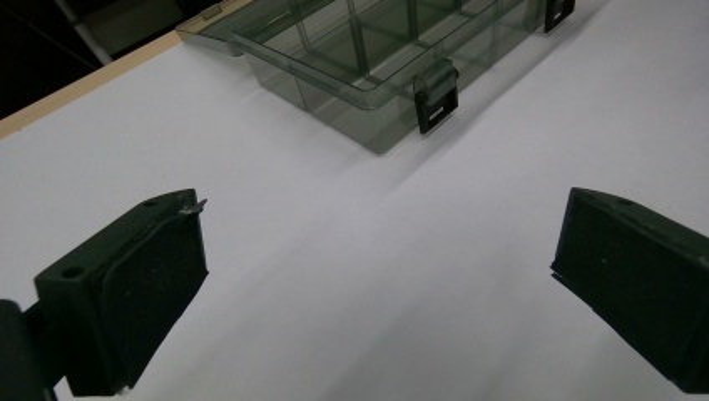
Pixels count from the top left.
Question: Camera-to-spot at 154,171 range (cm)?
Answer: Approximately 22.2 centimetres

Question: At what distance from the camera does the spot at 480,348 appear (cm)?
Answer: Approximately 12.4 centimetres

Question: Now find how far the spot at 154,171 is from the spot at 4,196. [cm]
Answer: Approximately 10.8 centimetres

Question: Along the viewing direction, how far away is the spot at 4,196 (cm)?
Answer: Approximately 23.6 centimetres

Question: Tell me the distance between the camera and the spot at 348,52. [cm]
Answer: Approximately 22.0 centimetres

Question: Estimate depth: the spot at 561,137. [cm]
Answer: Approximately 17.6 centimetres

